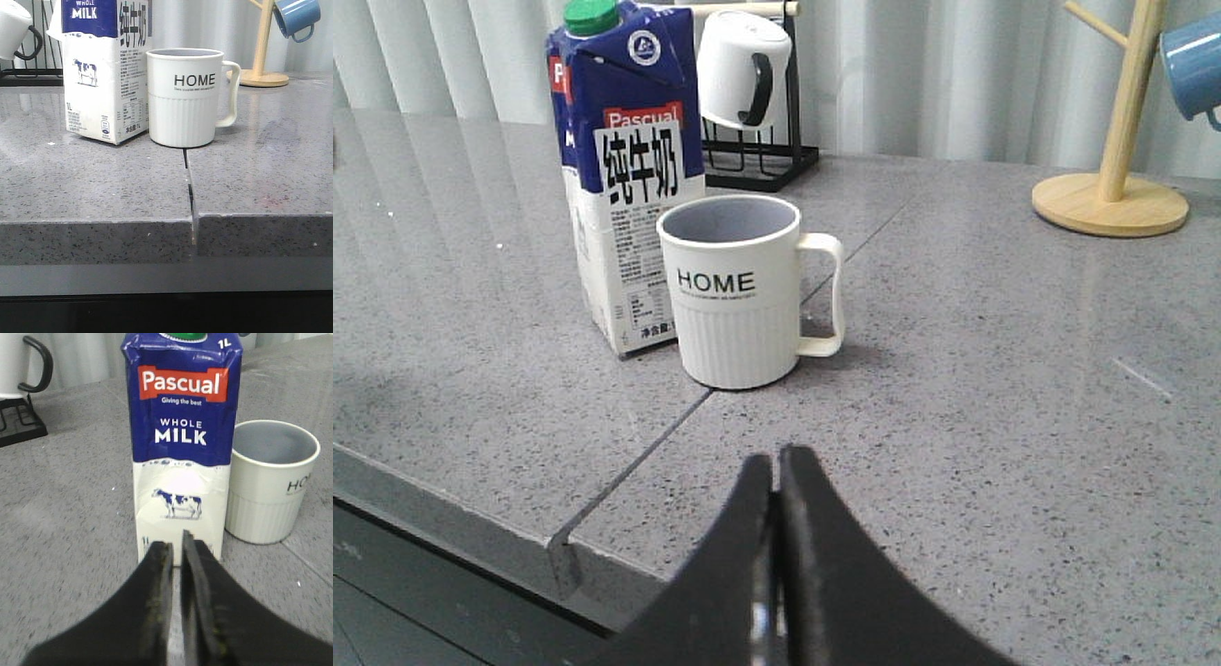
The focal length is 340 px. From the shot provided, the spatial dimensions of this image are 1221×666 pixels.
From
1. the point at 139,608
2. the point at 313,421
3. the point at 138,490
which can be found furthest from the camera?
the point at 313,421

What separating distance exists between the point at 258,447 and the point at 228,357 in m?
0.148

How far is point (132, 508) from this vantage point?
0.373 meters

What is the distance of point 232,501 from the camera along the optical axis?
304mm

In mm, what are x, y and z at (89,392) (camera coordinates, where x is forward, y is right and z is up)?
(624, -141, 197)

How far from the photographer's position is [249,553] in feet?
1.043

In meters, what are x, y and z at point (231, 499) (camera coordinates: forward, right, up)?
(0.304, 0.059, 0.000)

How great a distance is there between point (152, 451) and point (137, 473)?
0.85 inches

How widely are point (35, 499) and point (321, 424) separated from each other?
41.8cm

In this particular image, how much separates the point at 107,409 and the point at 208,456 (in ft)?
1.242

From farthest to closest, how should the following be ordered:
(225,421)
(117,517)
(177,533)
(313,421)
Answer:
1. (313,421)
2. (117,517)
3. (177,533)
4. (225,421)

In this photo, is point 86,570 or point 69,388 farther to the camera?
point 69,388

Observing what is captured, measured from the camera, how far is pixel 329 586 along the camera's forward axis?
0.289 m

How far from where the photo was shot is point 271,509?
296 mm

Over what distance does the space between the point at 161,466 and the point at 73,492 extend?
0.626ft

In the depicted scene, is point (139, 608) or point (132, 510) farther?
point (132, 510)

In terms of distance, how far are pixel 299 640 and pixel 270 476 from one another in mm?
219

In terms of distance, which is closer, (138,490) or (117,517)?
(138,490)

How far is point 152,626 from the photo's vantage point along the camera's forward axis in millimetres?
67

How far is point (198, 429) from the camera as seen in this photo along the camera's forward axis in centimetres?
21.8

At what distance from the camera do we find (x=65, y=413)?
0.554 m

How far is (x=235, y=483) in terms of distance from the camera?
0.289m

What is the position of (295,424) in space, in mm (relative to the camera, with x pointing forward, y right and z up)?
(514, 199, 116)
